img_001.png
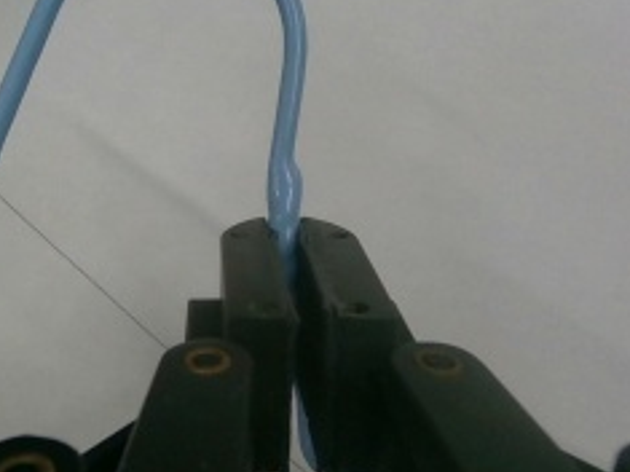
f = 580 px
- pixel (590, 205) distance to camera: 18.7 cm
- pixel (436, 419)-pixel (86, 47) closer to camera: pixel (436, 419)
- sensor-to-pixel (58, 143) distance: 17.9 cm
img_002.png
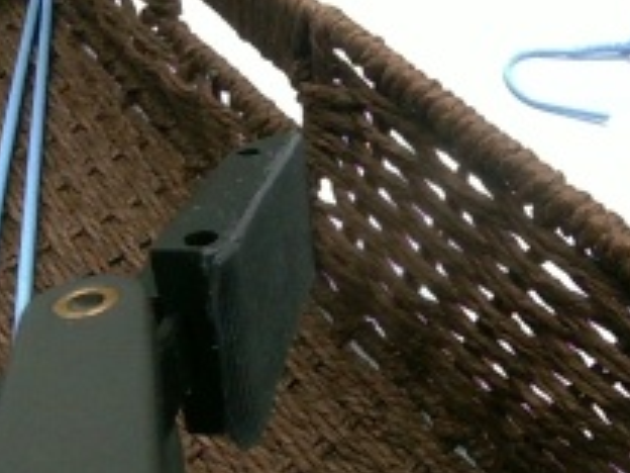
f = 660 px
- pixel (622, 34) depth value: 36.7 cm
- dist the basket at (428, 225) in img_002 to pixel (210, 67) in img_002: 11.0 cm
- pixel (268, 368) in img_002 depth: 9.6 cm
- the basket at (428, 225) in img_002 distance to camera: 17.5 cm
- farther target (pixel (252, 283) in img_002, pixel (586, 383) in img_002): pixel (586, 383) in img_002
